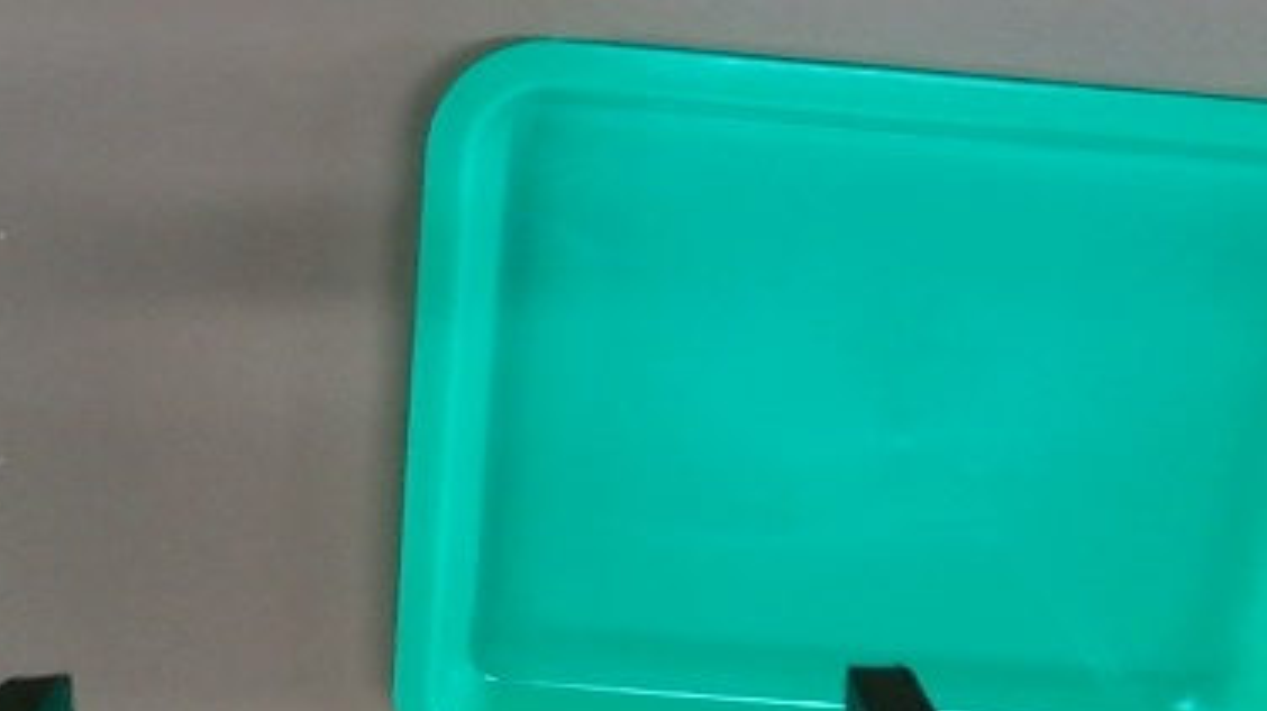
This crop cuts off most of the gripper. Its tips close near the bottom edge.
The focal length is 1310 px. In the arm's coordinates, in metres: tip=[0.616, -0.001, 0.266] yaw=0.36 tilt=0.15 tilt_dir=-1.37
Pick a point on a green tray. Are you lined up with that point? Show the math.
Green tray: at (1036, 395)
Going straight down, the gripper lands at: (523, 187)
Error right in the picture ≈ 0.172 m
Error up in the picture ≈ -0.074 m
Picture right, in the arm's axes = (cos(yaw), sin(yaw)) = (cos(0.36), sin(0.36)) = (0.936, 0.352)
Picture up, in the arm's axes = (-sin(yaw), cos(yaw)) = (-0.352, 0.936)
Move = error right · picture right + error up · picture up = 0.172 · (0.936, 0.352) + (-0.074) · (-0.352, 0.936) = (0.187, -0.009) m
New position = tip + move = (0.616, -0.001) + (0.187, -0.009) = (0.803, -0.010) m
Distance to move = √(0.187² + (-0.009)²) = 0.187 m
Lined up (within 0.02 m)? 0.187 ≥ 0.02, so no
